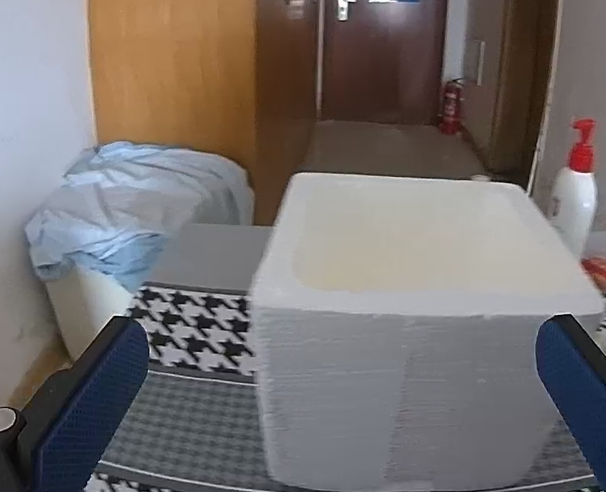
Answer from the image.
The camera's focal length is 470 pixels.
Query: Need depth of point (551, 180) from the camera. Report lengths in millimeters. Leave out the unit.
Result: 1940
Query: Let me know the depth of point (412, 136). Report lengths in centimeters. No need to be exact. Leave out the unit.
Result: 356
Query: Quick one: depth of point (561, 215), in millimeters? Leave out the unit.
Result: 427
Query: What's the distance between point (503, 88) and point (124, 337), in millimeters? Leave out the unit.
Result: 2955
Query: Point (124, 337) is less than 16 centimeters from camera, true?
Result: Yep.
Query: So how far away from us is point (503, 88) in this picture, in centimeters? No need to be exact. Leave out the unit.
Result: 259
